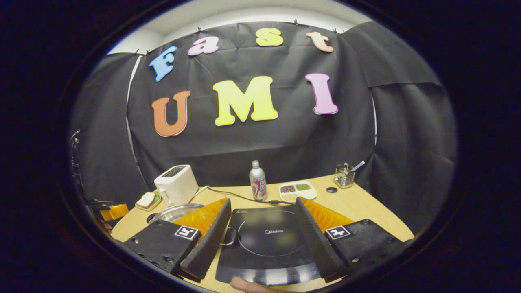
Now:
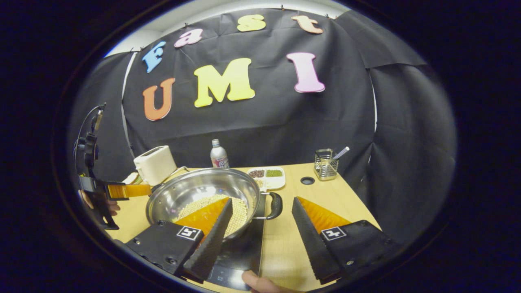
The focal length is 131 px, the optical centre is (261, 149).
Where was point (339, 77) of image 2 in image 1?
[347, 96]
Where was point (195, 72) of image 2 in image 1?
[214, 87]
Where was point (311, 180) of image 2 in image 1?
[334, 189]
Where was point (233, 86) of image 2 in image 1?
[257, 106]
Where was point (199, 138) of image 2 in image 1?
[220, 157]
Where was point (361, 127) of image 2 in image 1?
[364, 141]
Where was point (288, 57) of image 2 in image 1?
[306, 78]
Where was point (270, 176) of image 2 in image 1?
[301, 190]
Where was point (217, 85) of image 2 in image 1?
[239, 103]
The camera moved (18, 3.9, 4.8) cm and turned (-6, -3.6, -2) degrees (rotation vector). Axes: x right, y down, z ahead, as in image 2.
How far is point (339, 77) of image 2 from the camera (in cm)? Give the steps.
In image 1: (347, 96)
Lens distortion: too large to triangulate
Estimated depth ≈ 53.6 cm
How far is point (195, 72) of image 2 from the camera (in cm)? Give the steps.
In image 1: (214, 87)
Lens distortion: too large to triangulate
Estimated depth ≈ 59.3 cm
